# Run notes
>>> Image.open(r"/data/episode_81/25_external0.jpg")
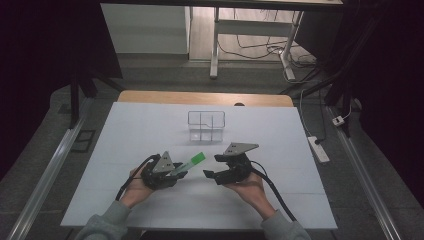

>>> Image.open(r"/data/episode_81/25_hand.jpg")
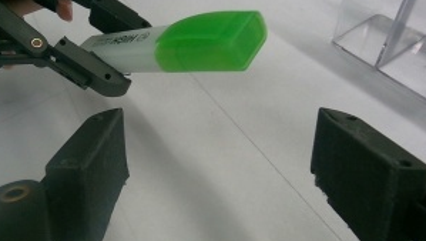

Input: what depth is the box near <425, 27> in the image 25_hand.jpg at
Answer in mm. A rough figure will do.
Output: 226
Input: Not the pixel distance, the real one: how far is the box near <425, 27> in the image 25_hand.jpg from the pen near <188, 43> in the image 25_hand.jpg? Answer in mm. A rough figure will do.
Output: 197
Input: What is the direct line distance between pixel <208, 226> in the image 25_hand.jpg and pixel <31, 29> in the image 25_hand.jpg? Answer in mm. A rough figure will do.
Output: 137
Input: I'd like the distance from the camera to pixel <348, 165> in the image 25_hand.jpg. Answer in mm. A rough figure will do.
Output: 87
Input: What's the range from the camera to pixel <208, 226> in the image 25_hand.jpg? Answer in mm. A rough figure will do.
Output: 176
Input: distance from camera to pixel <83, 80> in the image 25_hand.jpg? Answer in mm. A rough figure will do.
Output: 148
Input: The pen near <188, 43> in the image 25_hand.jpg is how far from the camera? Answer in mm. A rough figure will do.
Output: 114
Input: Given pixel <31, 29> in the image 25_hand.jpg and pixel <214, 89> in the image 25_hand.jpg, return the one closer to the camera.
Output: pixel <31, 29> in the image 25_hand.jpg
